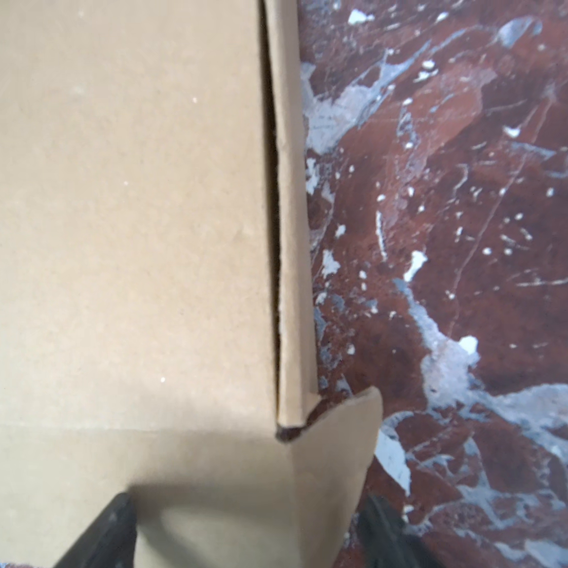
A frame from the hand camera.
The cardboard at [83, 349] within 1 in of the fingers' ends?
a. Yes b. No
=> b.
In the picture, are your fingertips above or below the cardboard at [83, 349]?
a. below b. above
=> a.
